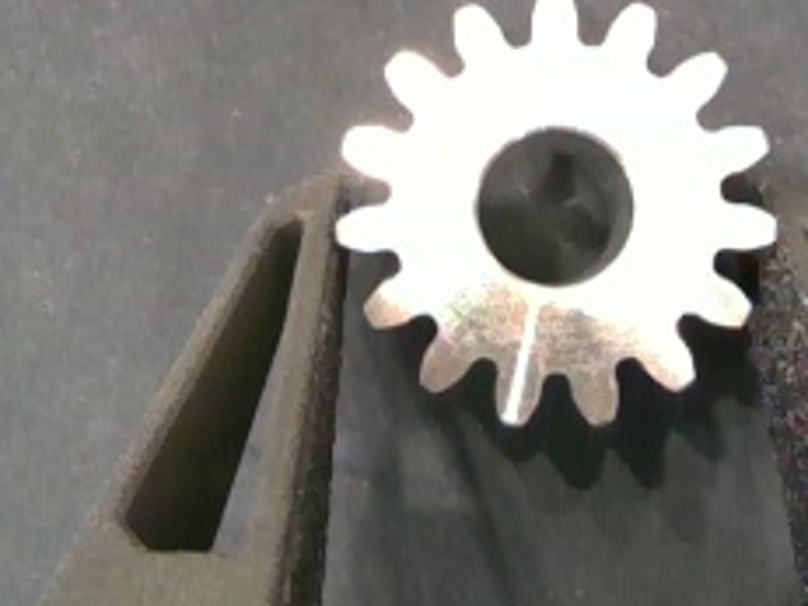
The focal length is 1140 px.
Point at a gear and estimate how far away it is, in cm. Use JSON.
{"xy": [554, 99], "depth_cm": 11.4}
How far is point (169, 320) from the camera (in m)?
0.139
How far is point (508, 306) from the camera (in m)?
0.111
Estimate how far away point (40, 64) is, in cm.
13.9
